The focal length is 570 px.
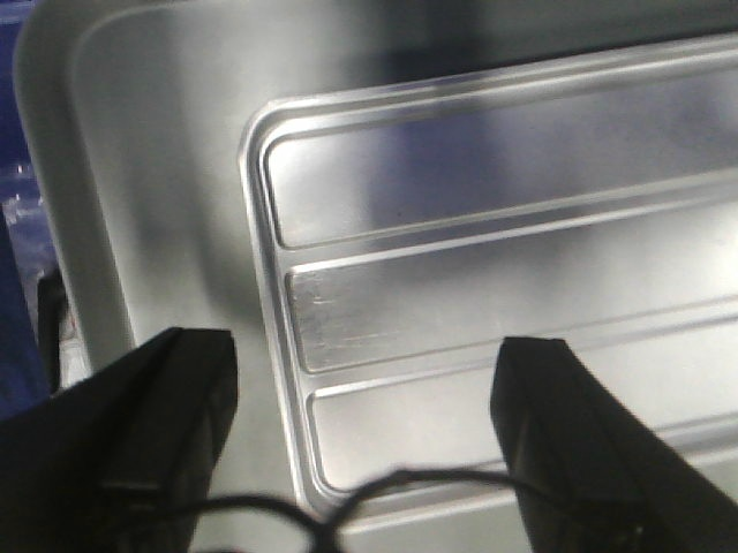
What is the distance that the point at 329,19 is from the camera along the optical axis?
0.517 feet

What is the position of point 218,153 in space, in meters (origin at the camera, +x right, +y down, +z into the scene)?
(-0.038, -0.027, 0.159)

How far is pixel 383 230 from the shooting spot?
0.554 feet

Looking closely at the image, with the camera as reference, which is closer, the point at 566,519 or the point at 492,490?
the point at 566,519

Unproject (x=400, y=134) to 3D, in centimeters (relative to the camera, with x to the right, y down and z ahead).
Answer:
(1.3, -3.4, 16.6)

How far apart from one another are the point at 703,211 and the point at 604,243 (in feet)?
0.11

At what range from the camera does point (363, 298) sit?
0.563ft

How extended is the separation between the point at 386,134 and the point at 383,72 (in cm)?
1.7

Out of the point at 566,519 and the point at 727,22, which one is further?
the point at 727,22

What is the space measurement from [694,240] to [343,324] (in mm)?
112

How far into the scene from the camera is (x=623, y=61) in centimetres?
16.6

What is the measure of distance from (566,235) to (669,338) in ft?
0.17

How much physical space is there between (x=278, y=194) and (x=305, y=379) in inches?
2.24

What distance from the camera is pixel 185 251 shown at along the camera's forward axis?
16.3 centimetres

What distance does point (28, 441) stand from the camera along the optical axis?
2.86 inches

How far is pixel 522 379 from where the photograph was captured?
10.1cm

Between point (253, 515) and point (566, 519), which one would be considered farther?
point (253, 515)

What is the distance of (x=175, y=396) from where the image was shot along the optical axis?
96mm

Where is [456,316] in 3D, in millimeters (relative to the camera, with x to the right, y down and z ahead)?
(31, 20, 176)

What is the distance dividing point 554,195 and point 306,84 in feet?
0.26

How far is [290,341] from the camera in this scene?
17.1cm
